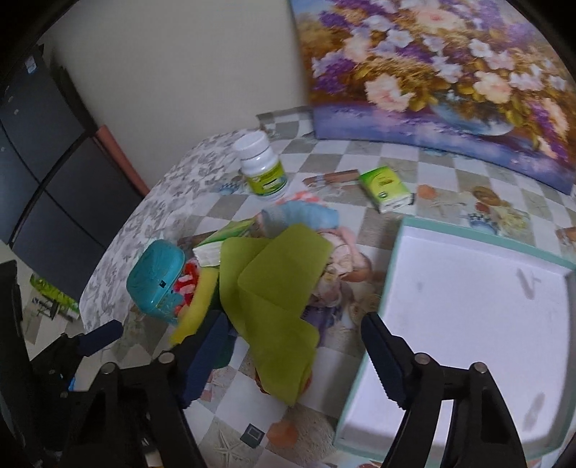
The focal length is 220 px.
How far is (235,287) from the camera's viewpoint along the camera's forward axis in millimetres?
182

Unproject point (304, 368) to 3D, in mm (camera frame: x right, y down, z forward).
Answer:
(11, 99, 174)

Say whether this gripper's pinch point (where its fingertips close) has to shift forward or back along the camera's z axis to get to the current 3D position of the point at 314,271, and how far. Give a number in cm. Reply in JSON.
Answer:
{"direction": "forward", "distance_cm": 5.3}

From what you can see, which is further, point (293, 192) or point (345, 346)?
point (293, 192)

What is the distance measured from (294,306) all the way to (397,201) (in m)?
0.186

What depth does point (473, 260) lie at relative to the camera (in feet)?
0.617

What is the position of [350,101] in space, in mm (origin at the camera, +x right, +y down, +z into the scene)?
(108, -281, 328)

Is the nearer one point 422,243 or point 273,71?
point 422,243

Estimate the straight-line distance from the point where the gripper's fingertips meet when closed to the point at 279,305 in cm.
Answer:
4.3

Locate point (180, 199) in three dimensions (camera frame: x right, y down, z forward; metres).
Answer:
(-0.258, -0.125, 0.455)

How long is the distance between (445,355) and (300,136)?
0.482 m

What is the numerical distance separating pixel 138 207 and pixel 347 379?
2.225ft

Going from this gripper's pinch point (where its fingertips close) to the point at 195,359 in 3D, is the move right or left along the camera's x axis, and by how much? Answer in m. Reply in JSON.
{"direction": "left", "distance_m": 0.039}

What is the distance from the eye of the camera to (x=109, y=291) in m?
0.368

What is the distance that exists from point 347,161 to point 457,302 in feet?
0.919

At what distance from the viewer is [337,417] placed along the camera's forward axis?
157mm

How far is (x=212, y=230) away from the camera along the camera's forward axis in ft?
1.140

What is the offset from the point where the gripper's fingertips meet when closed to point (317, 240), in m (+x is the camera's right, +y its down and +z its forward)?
(0.021, -0.048, 0.060)

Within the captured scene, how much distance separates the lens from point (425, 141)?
0.306 m

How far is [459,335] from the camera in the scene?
15.6 centimetres

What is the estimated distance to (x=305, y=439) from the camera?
151 mm

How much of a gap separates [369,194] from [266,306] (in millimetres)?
206

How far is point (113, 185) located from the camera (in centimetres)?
103.1

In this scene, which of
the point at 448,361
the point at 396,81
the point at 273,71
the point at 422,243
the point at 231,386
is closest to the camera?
the point at 448,361

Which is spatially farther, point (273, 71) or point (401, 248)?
point (273, 71)

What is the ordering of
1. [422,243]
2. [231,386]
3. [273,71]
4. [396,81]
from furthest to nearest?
[273,71], [396,81], [422,243], [231,386]

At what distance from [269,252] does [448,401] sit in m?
0.216
